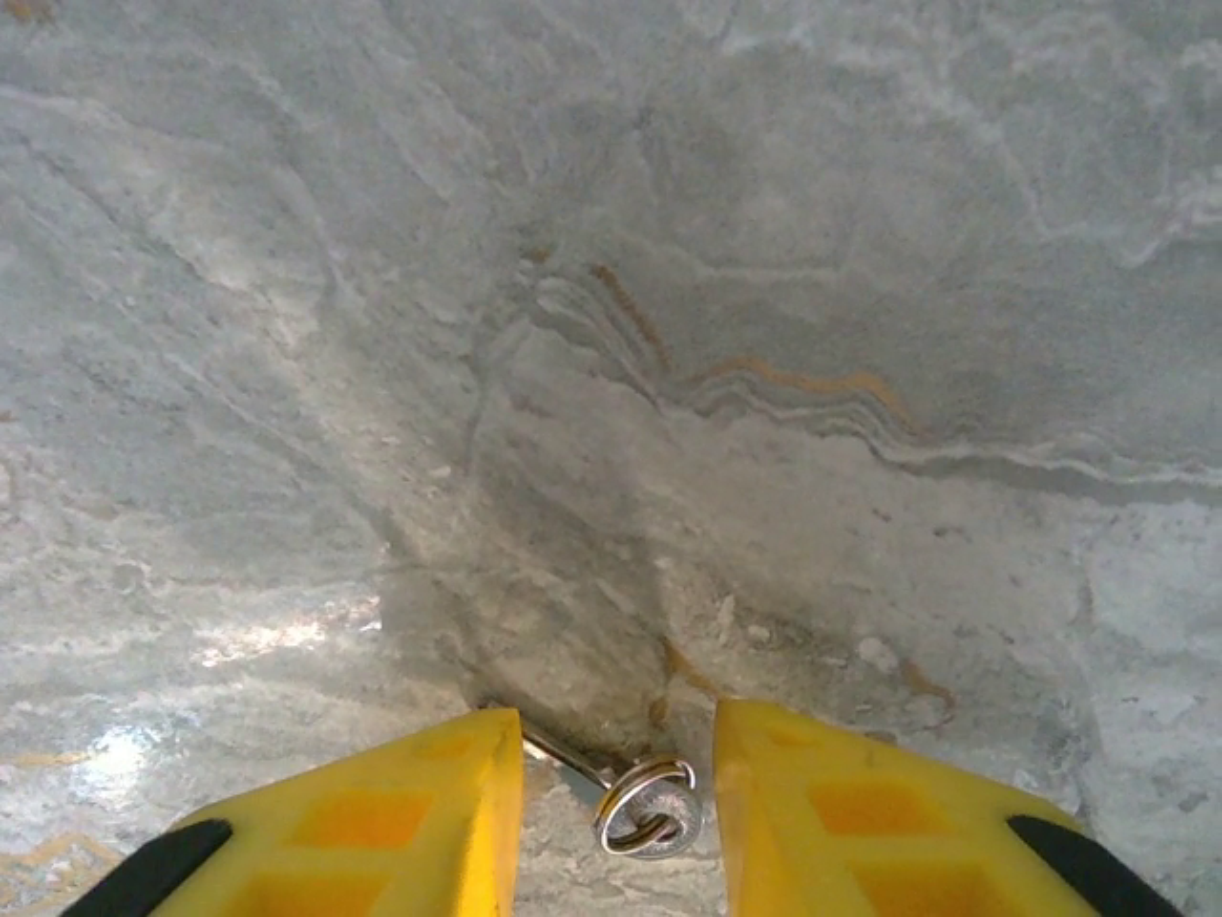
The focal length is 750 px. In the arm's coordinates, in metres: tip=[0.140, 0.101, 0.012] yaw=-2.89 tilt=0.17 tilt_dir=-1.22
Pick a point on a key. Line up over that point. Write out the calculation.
Key: pixel (642, 805)
Spot straight below the gripper: (622, 722)
Offset right in the picture ≈ 0.003 m
Offset up in the picture ≈ -0.013 m
Picture right, in the arm's axes = (cos(yaw), sin(yaw)) = (cos(-2.89), sin(-2.89)) = (-0.969, -0.249)
Picture up, in the arm's axes = (-sin(yaw), cos(yaw)) = (0.249, -0.969)
Move = offset right × picture right + offset up × picture up = 0.003 × (-0.969, -0.249) + (-0.013) × (0.249, -0.969) = (-0.006, 0.012) m
Goal = tip + move = (0.140, 0.101) + (-0.006, 0.012) = (0.134, 0.113) m
Distance to move = √((-0.006)² + 0.012²) = 0.013 m
Lined up before the move (within 0.02 m)? 0.013 < 0.02, so yes
